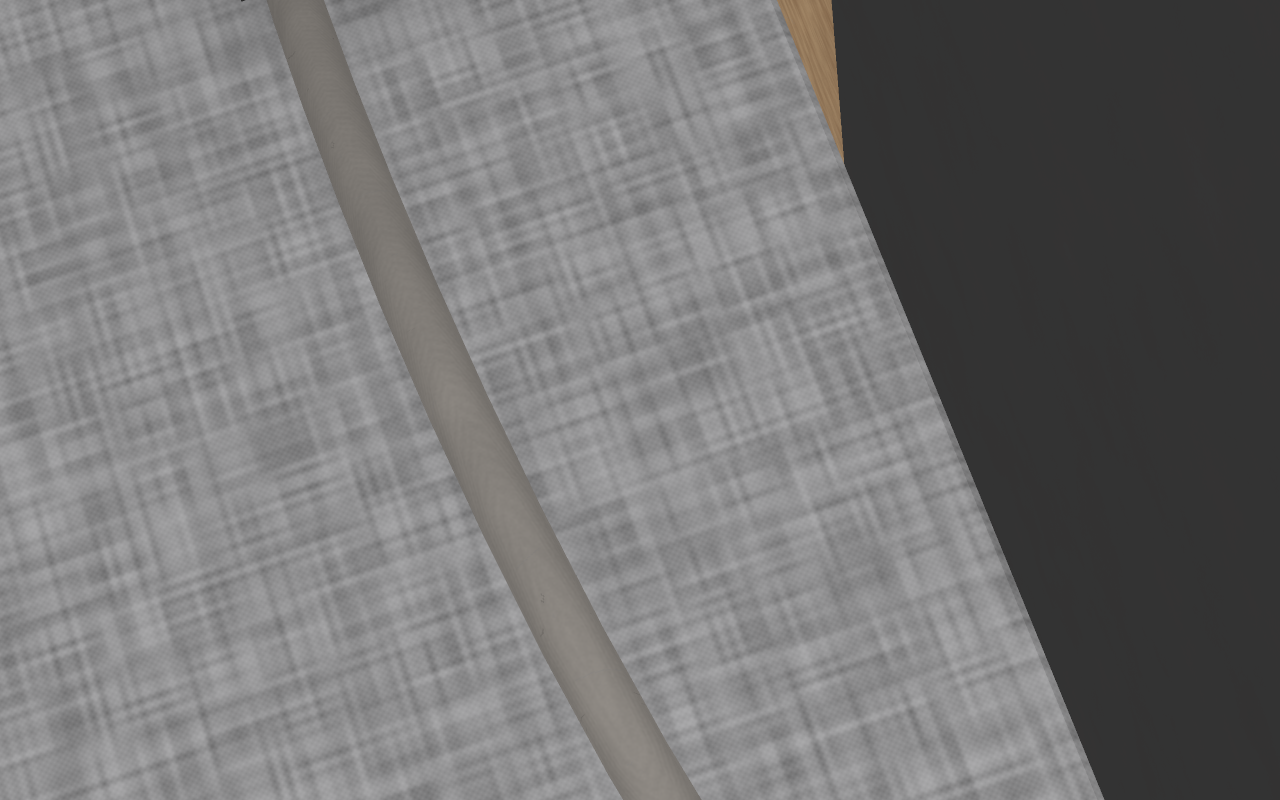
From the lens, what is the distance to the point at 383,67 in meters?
0.936

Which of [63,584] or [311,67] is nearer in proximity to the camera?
[311,67]

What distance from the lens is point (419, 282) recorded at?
0.639m

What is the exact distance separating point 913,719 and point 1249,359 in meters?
0.135

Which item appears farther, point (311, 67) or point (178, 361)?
point (178, 361)

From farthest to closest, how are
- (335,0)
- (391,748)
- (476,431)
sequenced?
(335,0) → (391,748) → (476,431)

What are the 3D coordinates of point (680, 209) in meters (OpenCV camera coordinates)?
(0.011, -0.054, 0.909)

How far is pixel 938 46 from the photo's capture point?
1.182 metres

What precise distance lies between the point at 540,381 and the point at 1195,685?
326 mm

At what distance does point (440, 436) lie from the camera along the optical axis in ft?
2.035

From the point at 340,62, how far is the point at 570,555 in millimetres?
218

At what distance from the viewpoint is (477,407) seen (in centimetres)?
61.9

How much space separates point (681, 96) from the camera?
36.35 inches

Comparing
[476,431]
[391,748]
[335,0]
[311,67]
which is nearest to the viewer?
[476,431]

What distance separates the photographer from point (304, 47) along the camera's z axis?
0.694m

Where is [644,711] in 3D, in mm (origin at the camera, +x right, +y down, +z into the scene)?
(1, 57, 587)

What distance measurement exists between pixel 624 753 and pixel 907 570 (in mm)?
288

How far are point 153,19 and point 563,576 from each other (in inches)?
15.84

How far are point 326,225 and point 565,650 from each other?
13.74 inches

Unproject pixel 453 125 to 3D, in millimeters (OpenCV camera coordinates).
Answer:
(-54, -79, 927)

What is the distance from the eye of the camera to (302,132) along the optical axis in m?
0.930

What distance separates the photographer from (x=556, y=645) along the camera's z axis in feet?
1.941
